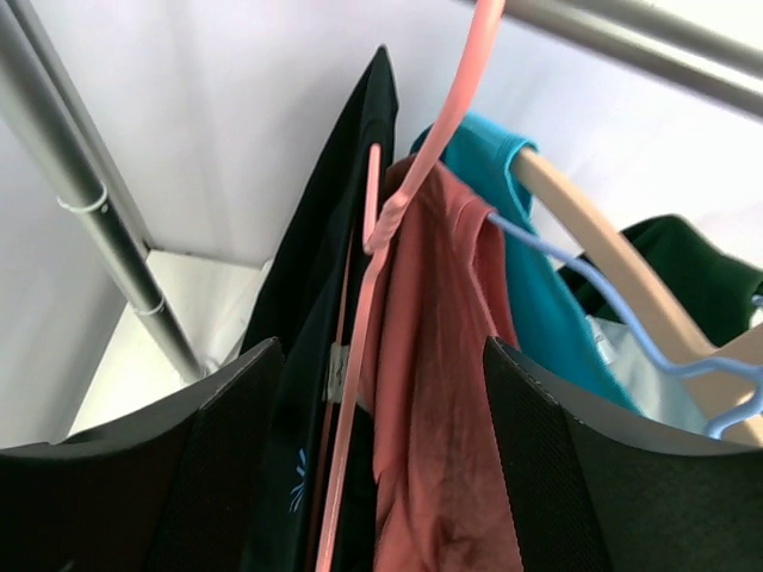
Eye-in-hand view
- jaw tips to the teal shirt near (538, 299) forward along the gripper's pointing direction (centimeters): 5.7
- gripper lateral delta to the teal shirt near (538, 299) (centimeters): 7.5 to the right
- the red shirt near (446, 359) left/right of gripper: right
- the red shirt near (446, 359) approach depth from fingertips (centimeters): 7.5
